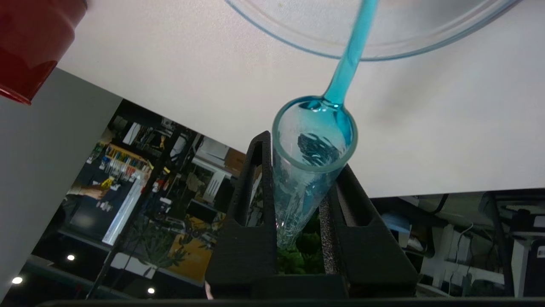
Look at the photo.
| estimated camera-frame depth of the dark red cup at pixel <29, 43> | 18.3 cm |
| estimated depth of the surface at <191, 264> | 282.6 cm |
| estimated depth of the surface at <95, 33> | 27.0 cm |
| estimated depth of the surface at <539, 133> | 14.7 cm |
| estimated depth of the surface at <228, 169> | 259.6 cm |
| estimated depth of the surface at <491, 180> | 21.4 cm |
